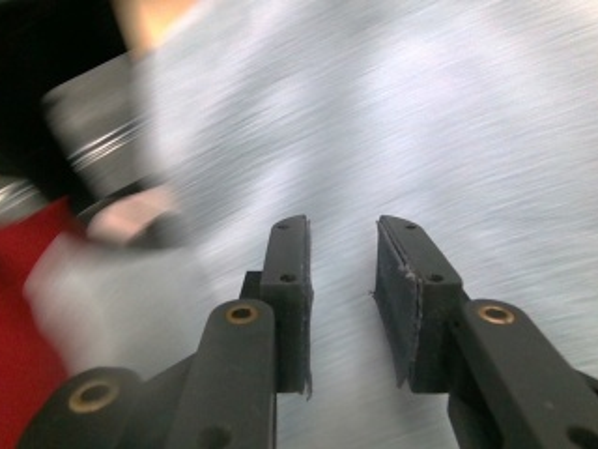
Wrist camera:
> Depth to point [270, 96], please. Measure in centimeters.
18.6 centimeters
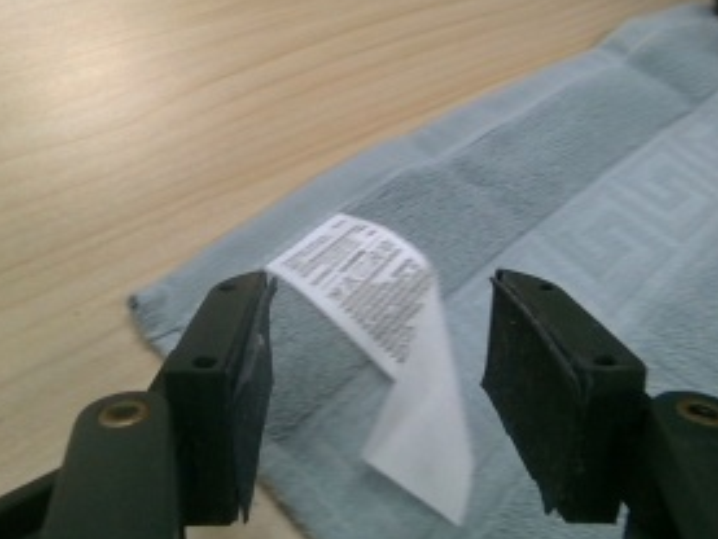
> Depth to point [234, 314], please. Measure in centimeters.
8.5 centimeters
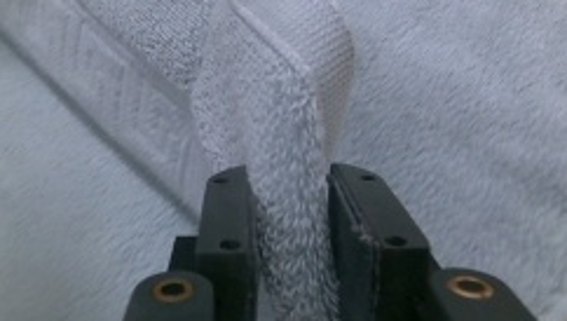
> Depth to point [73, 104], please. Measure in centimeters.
23.5 centimeters
